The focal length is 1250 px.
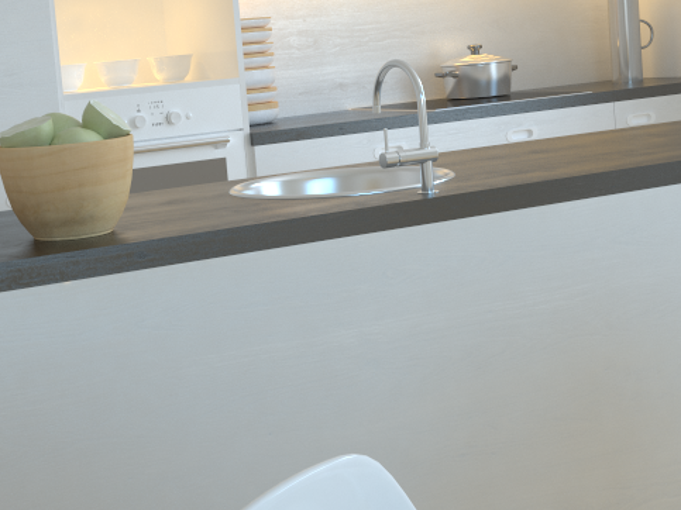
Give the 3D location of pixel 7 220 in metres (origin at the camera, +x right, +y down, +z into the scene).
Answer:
(-0.56, -0.06, 2.07)

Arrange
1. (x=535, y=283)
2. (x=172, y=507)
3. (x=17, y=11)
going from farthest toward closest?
(x=17, y=11)
(x=535, y=283)
(x=172, y=507)

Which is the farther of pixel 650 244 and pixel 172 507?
pixel 650 244

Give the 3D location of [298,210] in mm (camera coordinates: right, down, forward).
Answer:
(-65, -68, 1917)

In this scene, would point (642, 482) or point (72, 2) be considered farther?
point (72, 2)

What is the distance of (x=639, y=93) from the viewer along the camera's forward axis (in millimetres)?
4513

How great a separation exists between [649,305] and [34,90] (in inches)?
75.6

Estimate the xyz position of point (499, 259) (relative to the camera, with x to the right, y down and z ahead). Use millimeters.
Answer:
(250, 6, 2030)

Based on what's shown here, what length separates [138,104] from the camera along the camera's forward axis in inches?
142

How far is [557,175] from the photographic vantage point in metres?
2.11

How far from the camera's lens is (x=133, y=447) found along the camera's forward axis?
1748 millimetres

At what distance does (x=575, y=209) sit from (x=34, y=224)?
2.90ft

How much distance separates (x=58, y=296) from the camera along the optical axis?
167cm

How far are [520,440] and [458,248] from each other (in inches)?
13.4

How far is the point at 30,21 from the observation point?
11.1 ft

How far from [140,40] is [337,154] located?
0.82 metres

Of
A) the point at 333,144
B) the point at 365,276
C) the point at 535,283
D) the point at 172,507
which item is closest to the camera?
the point at 172,507

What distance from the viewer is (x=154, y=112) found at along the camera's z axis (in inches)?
143

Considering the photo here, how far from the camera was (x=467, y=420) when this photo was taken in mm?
2031

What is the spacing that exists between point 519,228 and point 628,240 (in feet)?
0.74

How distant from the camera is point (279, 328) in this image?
1845 mm

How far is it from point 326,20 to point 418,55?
1.36 ft

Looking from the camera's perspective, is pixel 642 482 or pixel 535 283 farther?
pixel 642 482
